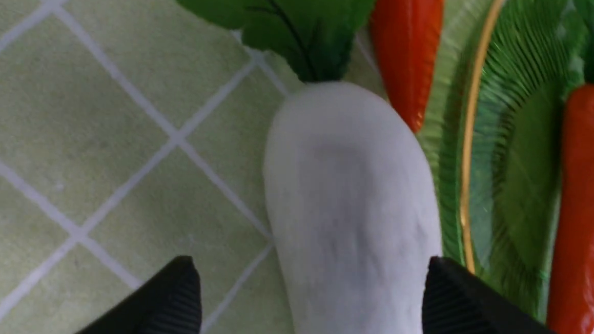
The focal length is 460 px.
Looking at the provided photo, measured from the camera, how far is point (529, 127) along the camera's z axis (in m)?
0.239

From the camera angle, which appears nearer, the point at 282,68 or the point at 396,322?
the point at 396,322

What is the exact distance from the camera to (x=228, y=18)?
5.94 inches

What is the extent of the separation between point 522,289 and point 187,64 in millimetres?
199

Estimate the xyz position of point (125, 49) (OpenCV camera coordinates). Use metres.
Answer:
(-0.050, -0.034, 0.137)

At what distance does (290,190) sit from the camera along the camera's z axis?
0.433 ft

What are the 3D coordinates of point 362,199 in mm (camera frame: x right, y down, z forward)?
(18, 9, 125)

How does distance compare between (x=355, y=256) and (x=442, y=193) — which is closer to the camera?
(x=355, y=256)

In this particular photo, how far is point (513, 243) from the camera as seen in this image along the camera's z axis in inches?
9.21

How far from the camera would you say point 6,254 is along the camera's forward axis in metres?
0.122

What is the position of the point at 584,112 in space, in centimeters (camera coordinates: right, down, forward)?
(14.3, -2.7, 22.9)

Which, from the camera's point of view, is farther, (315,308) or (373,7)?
(373,7)

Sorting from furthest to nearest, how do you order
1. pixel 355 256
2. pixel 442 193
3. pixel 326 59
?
pixel 442 193 > pixel 326 59 > pixel 355 256

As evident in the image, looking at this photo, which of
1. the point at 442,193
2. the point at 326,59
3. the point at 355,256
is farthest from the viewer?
the point at 442,193

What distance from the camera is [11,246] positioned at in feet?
0.402

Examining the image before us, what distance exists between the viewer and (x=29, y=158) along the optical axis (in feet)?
0.409

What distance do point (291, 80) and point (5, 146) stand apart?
8.9 cm

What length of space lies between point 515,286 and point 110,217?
0.197m

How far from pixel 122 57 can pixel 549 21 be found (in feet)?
0.697

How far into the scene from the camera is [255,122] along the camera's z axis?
0.158 metres

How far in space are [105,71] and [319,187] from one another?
7.0cm

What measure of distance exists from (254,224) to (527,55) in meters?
0.169

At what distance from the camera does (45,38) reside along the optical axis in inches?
4.99
